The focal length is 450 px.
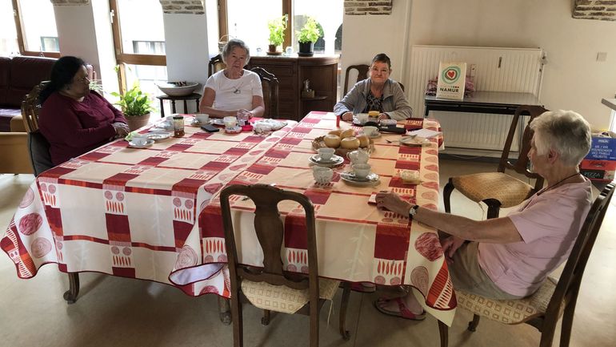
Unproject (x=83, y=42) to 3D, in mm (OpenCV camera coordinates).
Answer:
(-2579, -1499, 5223)

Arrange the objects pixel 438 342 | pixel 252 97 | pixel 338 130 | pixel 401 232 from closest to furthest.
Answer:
pixel 401 232 → pixel 438 342 → pixel 338 130 → pixel 252 97

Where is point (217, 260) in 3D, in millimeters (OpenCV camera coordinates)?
(-319, 307, 1598)

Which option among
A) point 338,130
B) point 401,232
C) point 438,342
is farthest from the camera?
point 338,130

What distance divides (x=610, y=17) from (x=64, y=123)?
4.23m

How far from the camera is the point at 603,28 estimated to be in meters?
3.91

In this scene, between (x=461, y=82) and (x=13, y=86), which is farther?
(x=13, y=86)

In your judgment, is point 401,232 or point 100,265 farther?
point 100,265

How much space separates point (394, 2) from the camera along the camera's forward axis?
13.8 feet

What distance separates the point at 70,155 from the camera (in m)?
2.43

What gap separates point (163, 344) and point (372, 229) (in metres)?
1.05

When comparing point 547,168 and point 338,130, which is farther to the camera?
point 338,130

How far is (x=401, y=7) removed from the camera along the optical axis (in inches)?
166

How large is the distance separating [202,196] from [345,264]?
23.7 inches

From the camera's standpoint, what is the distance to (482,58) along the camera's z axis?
410cm

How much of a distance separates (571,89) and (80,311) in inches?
167

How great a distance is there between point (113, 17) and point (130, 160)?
4.11m

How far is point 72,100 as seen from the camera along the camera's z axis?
96.6 inches

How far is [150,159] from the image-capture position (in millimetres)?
2062

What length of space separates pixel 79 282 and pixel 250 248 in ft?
3.87

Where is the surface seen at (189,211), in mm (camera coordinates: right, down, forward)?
(-462, 149, 1766)

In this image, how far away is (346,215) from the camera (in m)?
1.50

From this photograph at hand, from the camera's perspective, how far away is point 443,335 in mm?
1660
